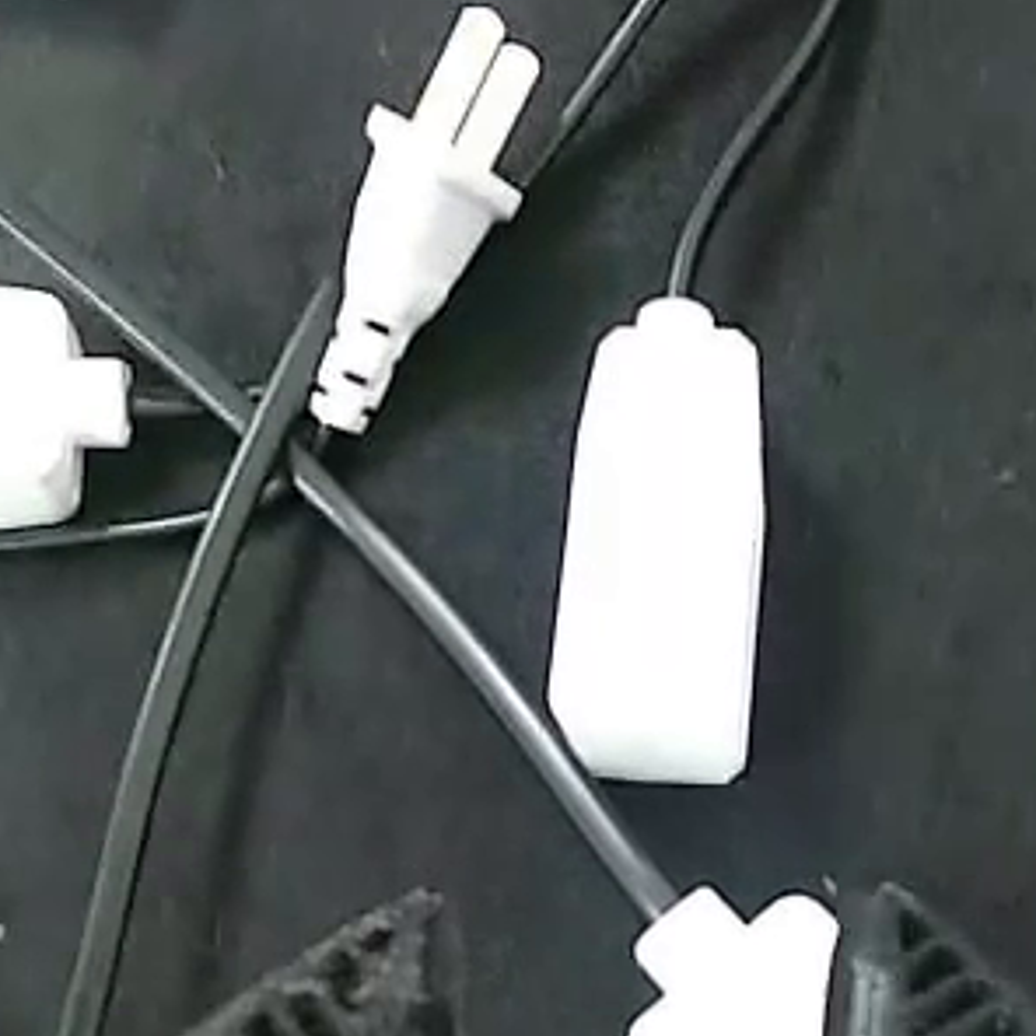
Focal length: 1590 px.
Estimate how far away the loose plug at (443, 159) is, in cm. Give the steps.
True span ≈ 4.4 cm
Edges: (404, 355), (474, 9)
Span in the image = √((474 − 404)² + (355 − 9)²) = 353 px
Distance = focal length × true span ÷ span in the image = 1590 × 4.4 ÷ 353 = 19.8 cm
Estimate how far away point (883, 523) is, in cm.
19.8
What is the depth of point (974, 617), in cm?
19.3
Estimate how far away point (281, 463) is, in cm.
21.3
